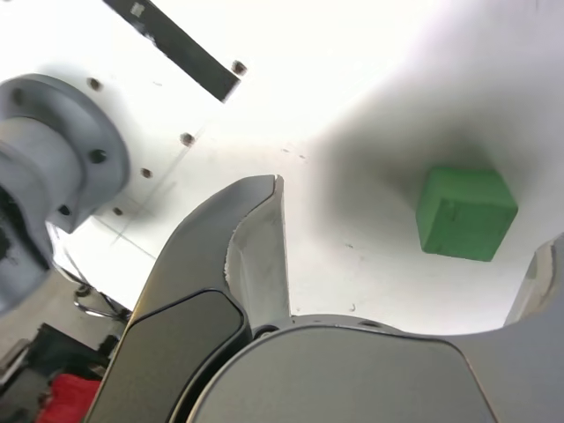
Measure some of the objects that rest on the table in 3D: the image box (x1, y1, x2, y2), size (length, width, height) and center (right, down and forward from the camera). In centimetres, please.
1. green cube: [417, 167, 518, 262]; [4.2, 3.8, 4.0]; [10.5, -0.1, 20.6] cm

